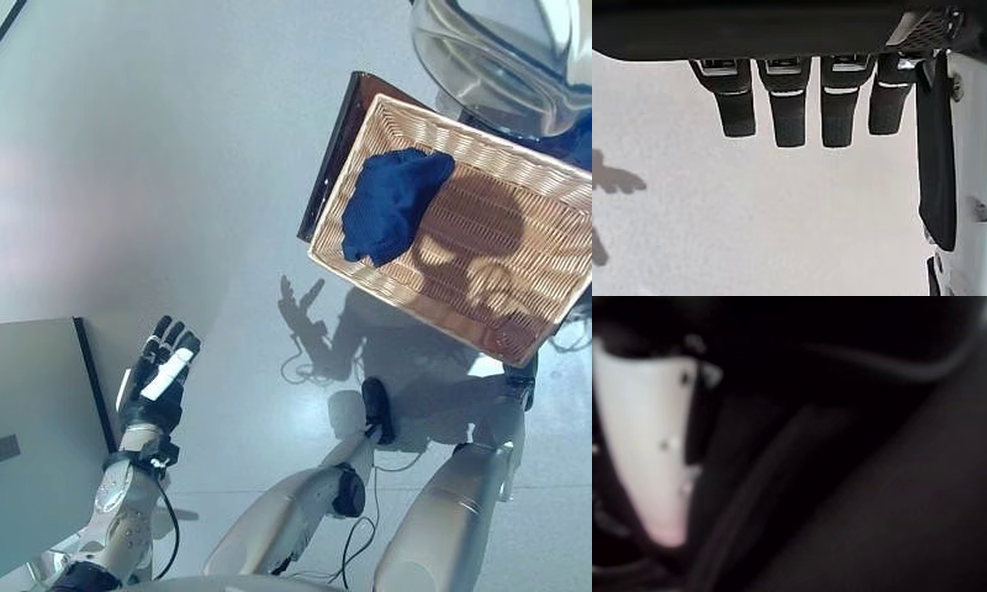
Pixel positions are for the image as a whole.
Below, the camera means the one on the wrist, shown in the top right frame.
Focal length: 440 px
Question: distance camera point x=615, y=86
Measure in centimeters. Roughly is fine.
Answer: Approx. 63 cm.

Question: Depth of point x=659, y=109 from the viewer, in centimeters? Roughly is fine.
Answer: Approx. 67 cm.

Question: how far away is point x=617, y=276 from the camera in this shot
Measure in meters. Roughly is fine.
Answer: Approx. 0.57 m.

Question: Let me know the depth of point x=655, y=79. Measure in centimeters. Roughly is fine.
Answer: Approx. 67 cm.

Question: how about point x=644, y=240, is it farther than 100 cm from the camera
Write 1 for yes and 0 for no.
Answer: 0

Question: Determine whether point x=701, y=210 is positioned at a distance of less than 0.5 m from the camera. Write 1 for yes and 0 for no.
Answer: 0

